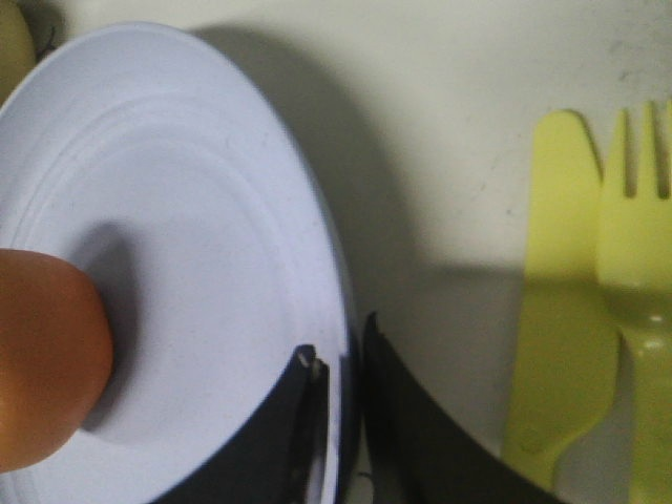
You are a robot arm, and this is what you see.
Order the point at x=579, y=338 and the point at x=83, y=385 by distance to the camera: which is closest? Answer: point at x=579, y=338
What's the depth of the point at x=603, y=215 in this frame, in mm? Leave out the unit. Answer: 113
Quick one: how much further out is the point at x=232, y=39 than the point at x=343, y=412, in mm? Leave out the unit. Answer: 74
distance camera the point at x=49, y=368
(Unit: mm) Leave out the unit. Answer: 158
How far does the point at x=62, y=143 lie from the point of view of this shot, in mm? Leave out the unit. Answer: 207
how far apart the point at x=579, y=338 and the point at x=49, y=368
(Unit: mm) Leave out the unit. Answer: 148
